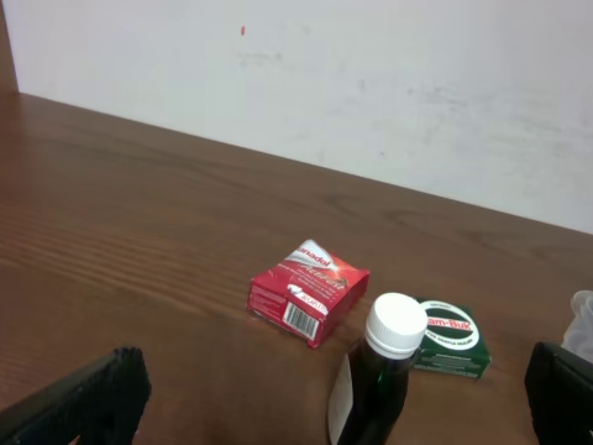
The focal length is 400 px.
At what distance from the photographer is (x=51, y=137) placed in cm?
55.3

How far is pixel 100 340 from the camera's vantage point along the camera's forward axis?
29.7cm

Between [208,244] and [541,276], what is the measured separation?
391mm

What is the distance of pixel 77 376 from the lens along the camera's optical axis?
0.260ft

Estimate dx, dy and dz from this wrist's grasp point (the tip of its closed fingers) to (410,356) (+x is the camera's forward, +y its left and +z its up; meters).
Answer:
(0.106, -0.052, -0.035)

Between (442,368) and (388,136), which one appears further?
(388,136)

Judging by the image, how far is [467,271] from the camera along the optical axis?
1.468ft

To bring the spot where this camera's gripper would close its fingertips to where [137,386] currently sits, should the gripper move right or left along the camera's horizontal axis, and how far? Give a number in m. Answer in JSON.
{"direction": "left", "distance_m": 0.043}

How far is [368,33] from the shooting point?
1.691 feet

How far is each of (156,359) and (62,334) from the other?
6.9cm

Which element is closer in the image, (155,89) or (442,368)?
(442,368)

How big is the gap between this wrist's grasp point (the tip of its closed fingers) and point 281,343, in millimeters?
234

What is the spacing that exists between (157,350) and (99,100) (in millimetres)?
496

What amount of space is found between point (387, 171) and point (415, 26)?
0.20 metres

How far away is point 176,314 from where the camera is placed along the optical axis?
329mm

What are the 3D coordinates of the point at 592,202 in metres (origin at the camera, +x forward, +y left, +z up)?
(0.557, -0.439, 0.030)

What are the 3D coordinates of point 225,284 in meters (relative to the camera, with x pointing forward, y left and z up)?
(0.368, 0.063, -0.056)

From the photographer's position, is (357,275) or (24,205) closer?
(357,275)

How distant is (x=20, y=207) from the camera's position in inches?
16.29

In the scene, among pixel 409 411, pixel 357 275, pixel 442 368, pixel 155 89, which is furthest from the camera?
pixel 155 89

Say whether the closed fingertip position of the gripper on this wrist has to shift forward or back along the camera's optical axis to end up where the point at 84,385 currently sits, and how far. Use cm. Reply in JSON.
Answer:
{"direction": "back", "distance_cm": 1.9}

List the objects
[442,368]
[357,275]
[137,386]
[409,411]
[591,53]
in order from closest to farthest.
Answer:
[137,386] < [409,411] < [442,368] < [357,275] < [591,53]

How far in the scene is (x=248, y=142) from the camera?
0.63m

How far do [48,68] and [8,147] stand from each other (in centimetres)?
19.6

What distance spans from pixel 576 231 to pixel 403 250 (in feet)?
1.09

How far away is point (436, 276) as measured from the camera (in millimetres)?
431

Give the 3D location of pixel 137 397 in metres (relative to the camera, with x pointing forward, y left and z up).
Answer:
(0.095, 0.036, -0.040)
